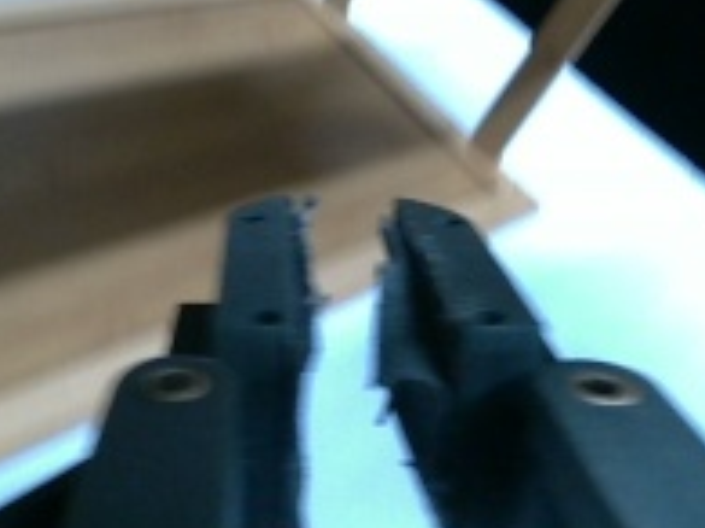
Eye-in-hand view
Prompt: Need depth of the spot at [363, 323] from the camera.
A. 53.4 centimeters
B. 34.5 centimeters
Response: B

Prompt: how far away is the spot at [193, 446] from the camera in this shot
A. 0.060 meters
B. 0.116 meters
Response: A

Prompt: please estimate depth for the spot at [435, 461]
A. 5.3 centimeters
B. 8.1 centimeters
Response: B

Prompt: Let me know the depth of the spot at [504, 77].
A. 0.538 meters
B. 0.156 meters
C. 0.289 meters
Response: A

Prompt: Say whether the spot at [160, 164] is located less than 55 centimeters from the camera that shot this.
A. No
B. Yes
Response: B

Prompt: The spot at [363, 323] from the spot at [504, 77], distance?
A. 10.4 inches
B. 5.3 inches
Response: A

